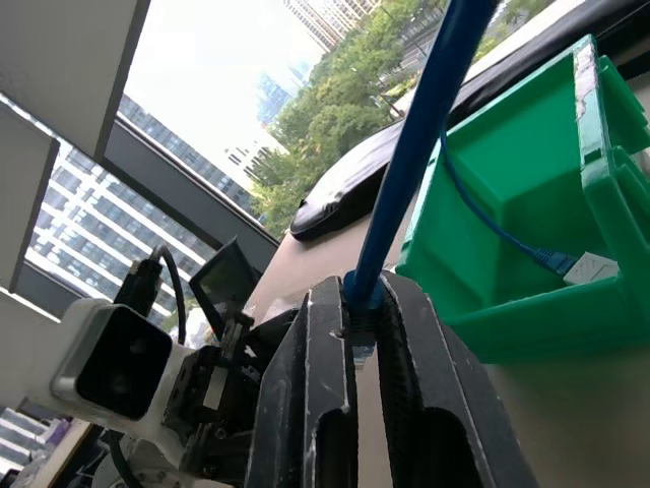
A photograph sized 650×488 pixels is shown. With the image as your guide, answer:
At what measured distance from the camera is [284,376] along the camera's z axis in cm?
6.6

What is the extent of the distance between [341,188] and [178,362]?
47.9 cm

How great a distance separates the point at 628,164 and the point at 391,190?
0.164 meters

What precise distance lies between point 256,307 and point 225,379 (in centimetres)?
53.9

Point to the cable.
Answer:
(418, 153)

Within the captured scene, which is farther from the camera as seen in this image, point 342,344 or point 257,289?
point 257,289

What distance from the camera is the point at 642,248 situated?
154 mm

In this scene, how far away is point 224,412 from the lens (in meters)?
0.185

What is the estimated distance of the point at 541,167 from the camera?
295 millimetres

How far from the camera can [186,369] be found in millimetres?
194

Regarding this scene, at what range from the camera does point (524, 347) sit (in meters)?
0.205

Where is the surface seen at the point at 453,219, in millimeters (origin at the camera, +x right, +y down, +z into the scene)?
(91, -17, 271)

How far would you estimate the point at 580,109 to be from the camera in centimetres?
20.3

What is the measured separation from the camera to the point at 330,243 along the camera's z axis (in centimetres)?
62.0

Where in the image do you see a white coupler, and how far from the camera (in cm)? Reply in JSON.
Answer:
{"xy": [593, 268], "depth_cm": 19.1}

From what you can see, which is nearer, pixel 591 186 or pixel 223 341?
pixel 591 186

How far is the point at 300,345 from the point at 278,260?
2.410 feet

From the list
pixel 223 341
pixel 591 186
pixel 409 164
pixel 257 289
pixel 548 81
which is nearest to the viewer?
pixel 409 164

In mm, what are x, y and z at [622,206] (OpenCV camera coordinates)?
(117, -15, 153)
